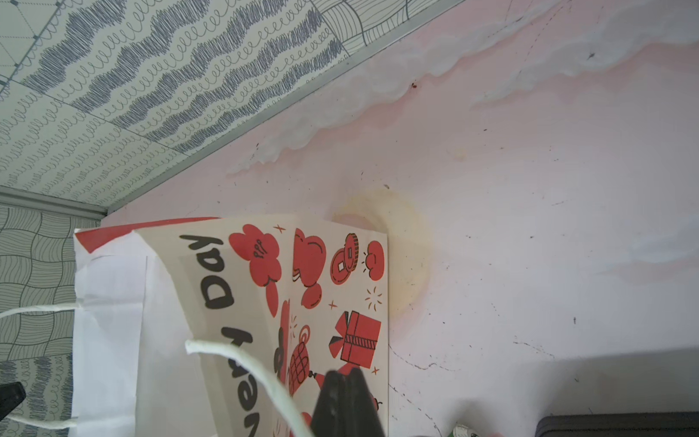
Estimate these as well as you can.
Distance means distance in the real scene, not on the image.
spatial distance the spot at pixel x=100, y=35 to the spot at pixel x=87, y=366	0.400 m
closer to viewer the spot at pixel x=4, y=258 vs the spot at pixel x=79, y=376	the spot at pixel x=79, y=376
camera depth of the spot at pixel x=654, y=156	0.254 m
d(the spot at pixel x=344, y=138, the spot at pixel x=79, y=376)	0.353 m
